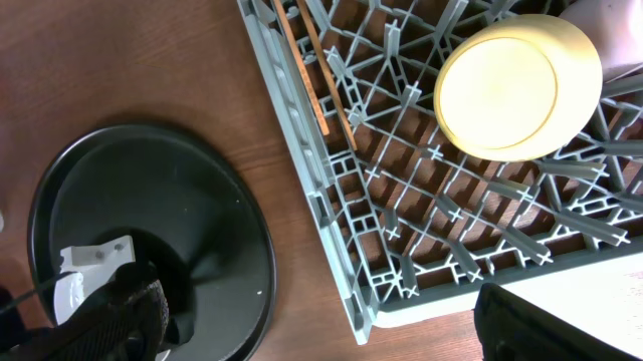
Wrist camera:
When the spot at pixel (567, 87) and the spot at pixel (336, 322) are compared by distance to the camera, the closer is the spot at pixel (567, 87).
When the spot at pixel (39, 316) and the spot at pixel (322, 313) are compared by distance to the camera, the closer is the spot at pixel (322, 313).
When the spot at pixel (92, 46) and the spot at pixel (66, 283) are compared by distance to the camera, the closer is the spot at pixel (66, 283).
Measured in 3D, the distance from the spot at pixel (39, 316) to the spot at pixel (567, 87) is 699mm.
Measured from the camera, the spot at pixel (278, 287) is 403mm away.
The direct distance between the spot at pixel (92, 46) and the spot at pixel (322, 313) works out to 451mm.
